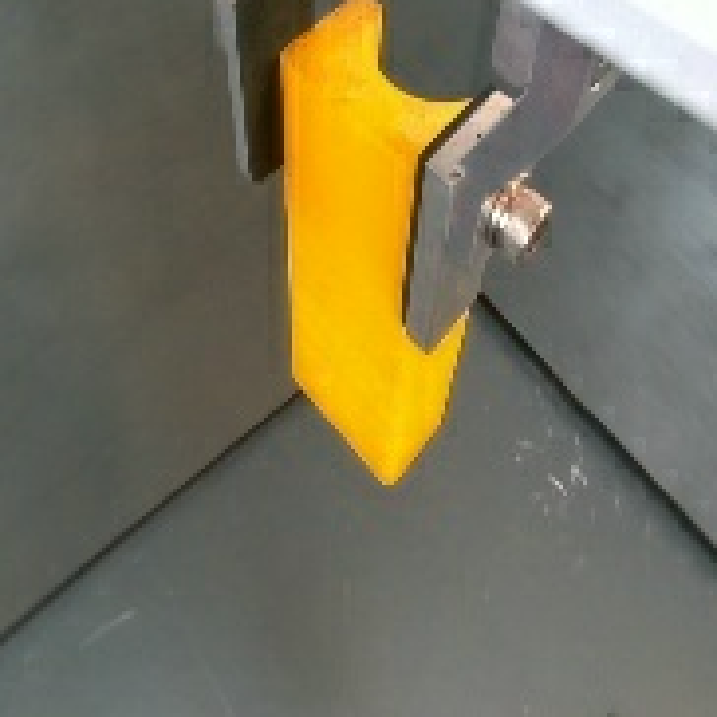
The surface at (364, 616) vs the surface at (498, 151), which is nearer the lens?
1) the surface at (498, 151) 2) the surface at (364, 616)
1
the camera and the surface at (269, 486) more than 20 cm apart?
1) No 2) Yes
2
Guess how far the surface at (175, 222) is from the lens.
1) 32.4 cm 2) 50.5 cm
1
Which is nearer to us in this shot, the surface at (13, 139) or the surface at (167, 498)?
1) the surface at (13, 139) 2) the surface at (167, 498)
1
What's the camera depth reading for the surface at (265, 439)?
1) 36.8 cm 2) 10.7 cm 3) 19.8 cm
1
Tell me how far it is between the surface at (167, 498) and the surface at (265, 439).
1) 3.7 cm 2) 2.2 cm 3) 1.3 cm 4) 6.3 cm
4
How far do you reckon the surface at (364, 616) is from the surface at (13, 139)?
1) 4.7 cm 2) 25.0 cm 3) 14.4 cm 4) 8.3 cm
2
